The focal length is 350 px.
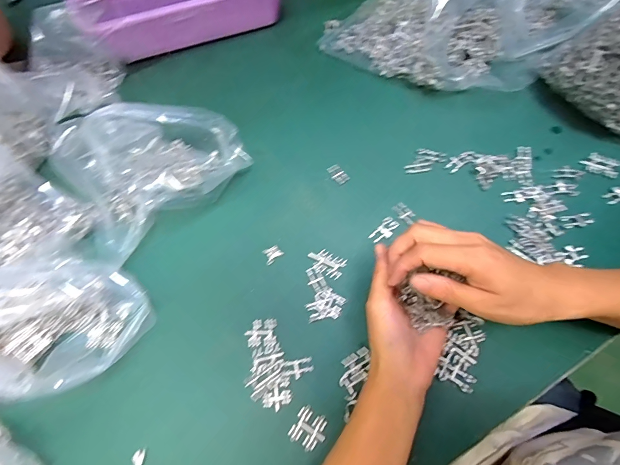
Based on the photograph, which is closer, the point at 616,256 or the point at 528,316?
the point at 528,316

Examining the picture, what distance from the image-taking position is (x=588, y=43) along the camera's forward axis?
404 mm

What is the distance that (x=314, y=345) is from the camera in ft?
1.141

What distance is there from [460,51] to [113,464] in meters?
0.609

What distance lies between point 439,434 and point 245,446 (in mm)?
174

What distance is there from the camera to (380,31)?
19.89 inches

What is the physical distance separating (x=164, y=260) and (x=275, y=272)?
12.3cm

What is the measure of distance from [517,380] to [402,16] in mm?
472

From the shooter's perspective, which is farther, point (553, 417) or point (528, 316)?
point (553, 417)

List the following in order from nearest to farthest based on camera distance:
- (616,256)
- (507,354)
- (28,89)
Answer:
(507,354), (616,256), (28,89)

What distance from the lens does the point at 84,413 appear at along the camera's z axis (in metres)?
0.320

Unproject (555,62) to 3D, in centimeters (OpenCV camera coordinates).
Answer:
(31.3, -21.7, 45.2)

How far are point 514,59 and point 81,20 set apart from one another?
583mm

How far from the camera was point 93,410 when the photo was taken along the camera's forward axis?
322 mm

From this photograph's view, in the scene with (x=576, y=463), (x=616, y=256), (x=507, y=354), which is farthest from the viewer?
(x=616, y=256)

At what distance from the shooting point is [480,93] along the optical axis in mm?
461

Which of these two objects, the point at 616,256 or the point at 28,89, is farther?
the point at 28,89

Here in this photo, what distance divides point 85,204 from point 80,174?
3.6 cm

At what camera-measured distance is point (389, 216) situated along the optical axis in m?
0.407

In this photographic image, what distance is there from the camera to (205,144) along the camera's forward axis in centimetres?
44.0

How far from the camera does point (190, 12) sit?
0.497 meters

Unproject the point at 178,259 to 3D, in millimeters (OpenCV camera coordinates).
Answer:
(-146, 30, 389)

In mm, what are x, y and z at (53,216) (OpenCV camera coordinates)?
(-296, -18, 400)
